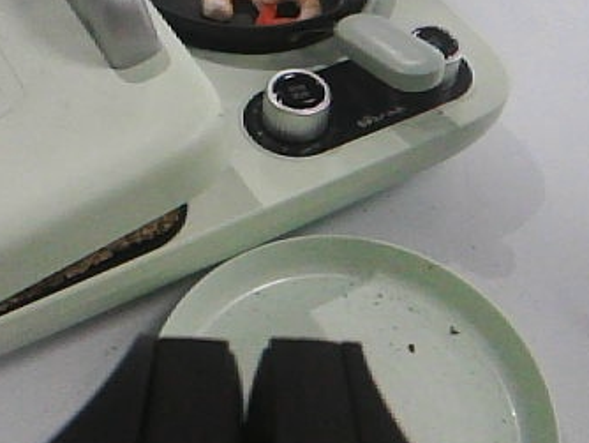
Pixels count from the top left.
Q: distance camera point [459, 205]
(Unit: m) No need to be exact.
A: around 0.50 m
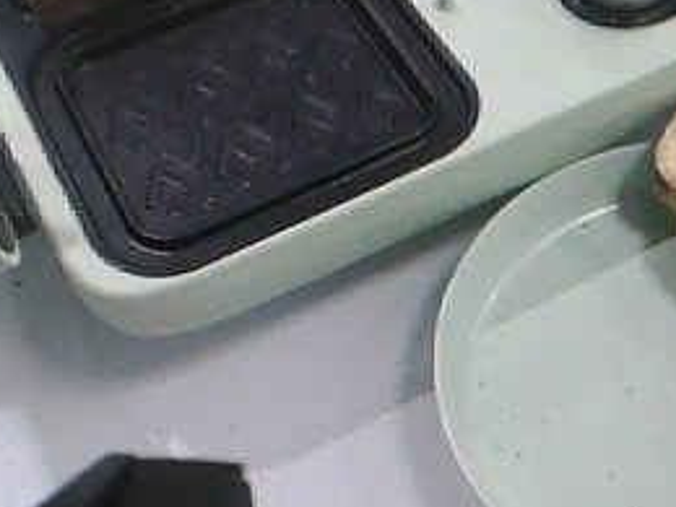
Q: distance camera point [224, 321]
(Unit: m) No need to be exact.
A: around 0.47 m
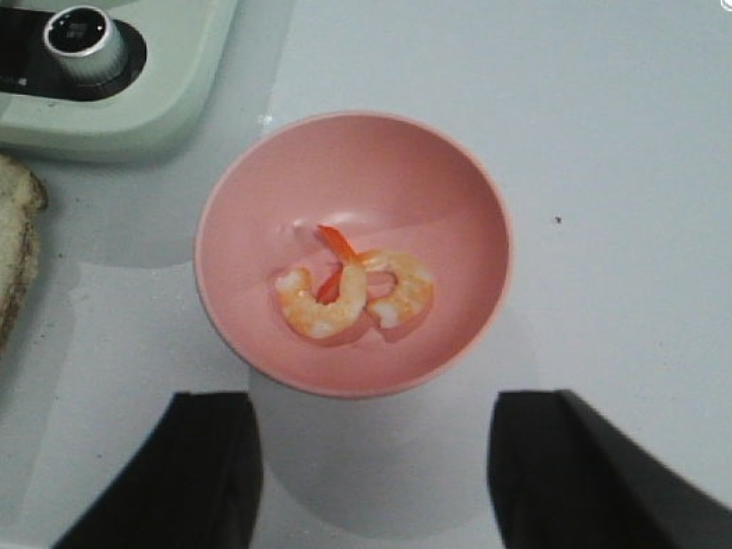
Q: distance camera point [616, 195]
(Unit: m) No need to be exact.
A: around 0.36 m
